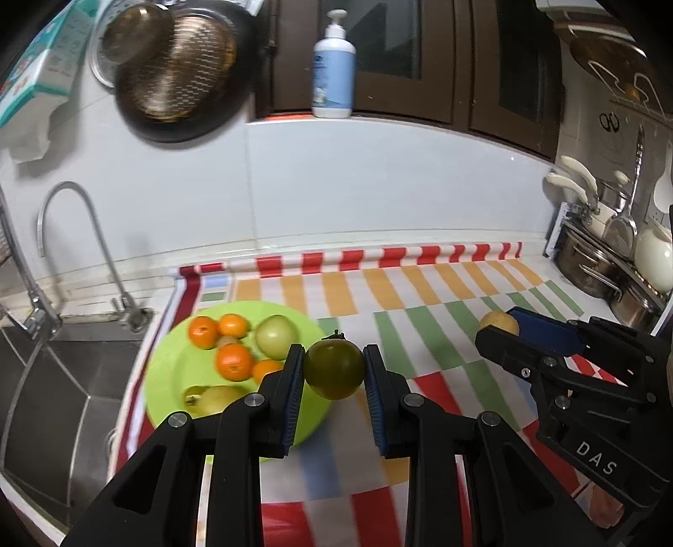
camera-nearest of the spot at pixel (334, 159) and the spot at pixel (348, 364):
The spot at pixel (348, 364)
Distance (the spot at pixel (348, 364), the spot at pixel (334, 159)):
13.0 in
measured distance the spot at pixel (222, 229) to the spot at pixel (250, 281):
3.8 in
the spot at pixel (324, 265) to the spot at pixel (223, 269) dist:
6.5 in
